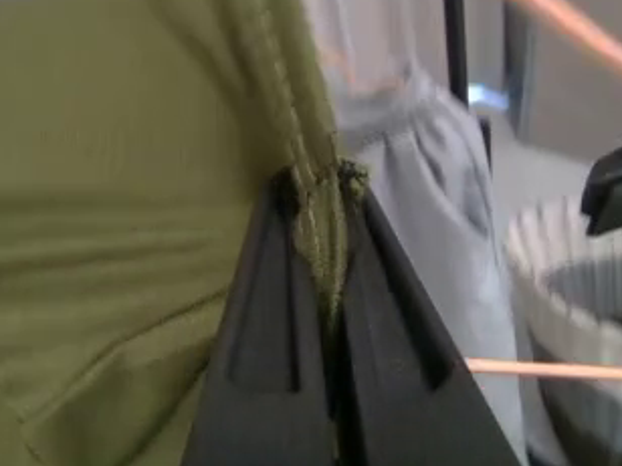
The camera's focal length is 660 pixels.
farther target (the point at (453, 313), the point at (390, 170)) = the point at (453, 313)
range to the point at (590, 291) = 104 cm
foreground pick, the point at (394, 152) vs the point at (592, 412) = the point at (394, 152)
